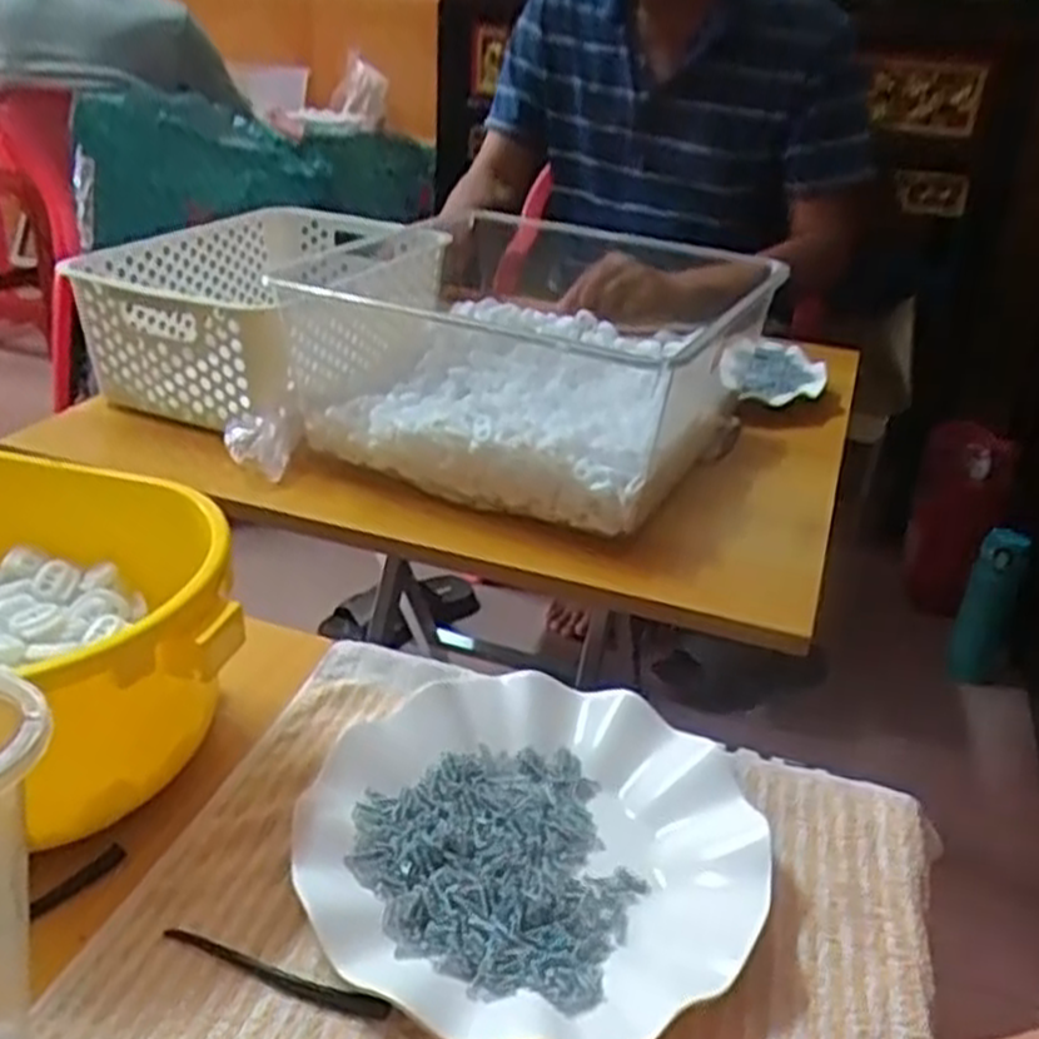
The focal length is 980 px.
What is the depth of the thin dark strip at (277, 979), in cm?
34.9
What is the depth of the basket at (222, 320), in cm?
85.6
